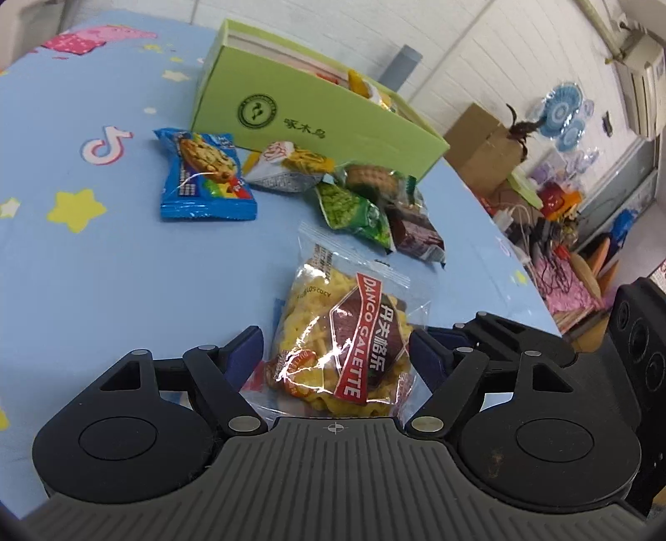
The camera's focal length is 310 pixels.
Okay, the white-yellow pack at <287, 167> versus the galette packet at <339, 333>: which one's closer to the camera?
The galette packet.
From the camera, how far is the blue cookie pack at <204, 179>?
~191 mm.
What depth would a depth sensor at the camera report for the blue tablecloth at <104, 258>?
~137 mm.
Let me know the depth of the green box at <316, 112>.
~266 mm.
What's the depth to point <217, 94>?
~219 mm.
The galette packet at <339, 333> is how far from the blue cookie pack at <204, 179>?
~136 mm.
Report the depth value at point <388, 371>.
~141 mm.
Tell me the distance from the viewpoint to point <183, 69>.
~323 mm.
